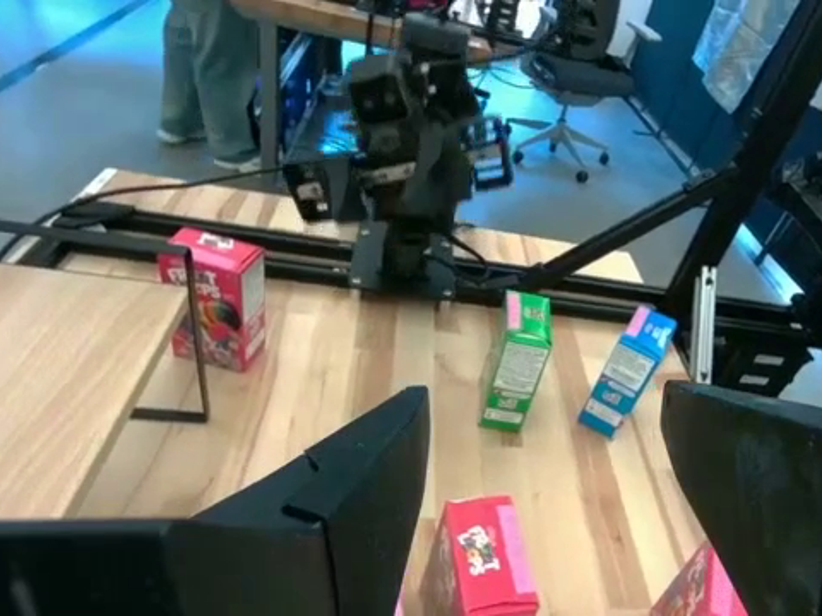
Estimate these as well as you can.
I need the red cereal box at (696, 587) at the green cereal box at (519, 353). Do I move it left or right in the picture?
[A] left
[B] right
[A] left
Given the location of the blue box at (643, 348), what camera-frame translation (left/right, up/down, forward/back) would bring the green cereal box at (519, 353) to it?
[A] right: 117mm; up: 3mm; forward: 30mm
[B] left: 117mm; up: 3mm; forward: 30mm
[A] right: 117mm; up: 3mm; forward: 30mm
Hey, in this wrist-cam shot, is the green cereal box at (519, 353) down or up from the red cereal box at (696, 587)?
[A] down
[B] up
[B] up
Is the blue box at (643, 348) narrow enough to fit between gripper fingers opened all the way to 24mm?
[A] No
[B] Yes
[A] No
